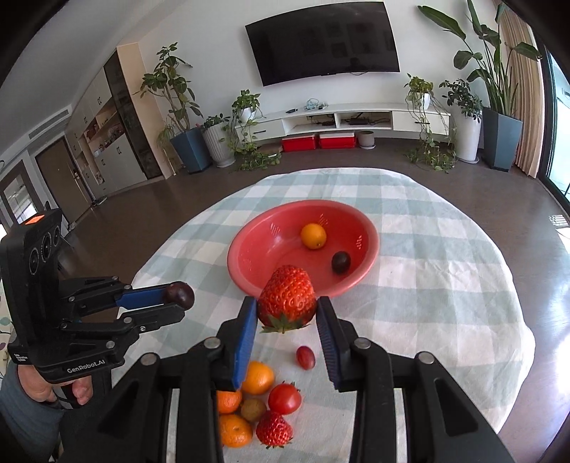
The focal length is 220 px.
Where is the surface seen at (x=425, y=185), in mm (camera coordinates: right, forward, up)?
(946, 1210, 419)

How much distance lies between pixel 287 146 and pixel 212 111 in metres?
1.041

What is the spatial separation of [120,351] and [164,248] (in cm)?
38.7

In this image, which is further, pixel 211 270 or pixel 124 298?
pixel 211 270

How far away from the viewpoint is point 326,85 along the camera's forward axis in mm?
1652

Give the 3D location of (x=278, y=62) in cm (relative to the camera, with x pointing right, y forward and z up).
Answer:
(-6.7, 153.9, 178.9)

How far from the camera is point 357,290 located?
0.267m

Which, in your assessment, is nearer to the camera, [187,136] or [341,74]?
[341,74]

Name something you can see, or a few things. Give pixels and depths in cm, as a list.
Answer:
- large strawberry [288,297]: 11.5 cm
- red bowl [303,246]: 35.1 cm
- checked tablecloth [445,285]: 23.2 cm

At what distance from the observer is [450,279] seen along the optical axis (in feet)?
0.772

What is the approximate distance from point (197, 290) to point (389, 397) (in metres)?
0.334

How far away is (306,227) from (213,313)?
188mm

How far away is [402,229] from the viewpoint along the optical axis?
326 mm

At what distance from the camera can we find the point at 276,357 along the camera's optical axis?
228mm

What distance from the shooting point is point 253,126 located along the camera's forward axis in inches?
73.48

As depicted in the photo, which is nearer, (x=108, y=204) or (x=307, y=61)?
(x=307, y=61)

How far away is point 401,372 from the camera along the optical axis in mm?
61

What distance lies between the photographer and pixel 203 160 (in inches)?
93.02
